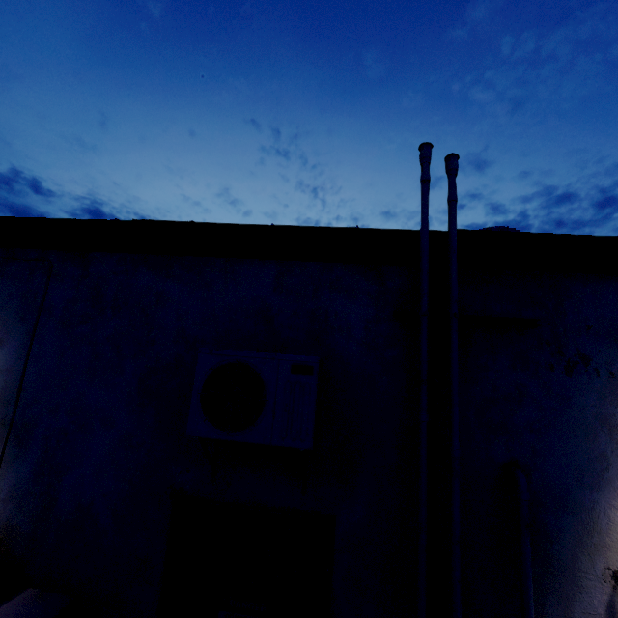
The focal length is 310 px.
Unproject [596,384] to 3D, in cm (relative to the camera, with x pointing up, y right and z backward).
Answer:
(-51, 195, -209)

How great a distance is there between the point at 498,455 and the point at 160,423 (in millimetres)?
2401

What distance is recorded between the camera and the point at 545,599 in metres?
1.88

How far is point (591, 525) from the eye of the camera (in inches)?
76.2

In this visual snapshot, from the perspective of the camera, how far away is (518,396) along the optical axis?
2127 millimetres

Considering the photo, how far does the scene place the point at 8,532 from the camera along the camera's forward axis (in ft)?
7.45

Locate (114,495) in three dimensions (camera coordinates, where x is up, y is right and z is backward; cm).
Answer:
(-136, -142, -225)

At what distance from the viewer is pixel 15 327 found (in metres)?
2.61

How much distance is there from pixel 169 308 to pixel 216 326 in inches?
17.2

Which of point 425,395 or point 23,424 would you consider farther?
point 23,424

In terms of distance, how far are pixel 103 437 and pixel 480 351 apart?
2.87 m

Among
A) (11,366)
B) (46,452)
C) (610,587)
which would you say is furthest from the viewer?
(11,366)

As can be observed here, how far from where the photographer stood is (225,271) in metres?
2.53

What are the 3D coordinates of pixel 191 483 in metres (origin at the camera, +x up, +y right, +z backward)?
(-1.25, -0.84, -2.22)

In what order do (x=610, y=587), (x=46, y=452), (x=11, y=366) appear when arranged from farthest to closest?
(x=11, y=366) > (x=46, y=452) > (x=610, y=587)

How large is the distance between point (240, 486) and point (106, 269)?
6.78 ft

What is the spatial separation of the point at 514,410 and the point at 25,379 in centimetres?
372

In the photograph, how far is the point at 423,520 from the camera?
1917 mm

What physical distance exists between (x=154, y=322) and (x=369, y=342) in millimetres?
1711

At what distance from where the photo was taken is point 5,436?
2.40 m

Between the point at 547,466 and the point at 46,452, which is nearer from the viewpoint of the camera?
the point at 547,466

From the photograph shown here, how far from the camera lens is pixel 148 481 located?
2.25m
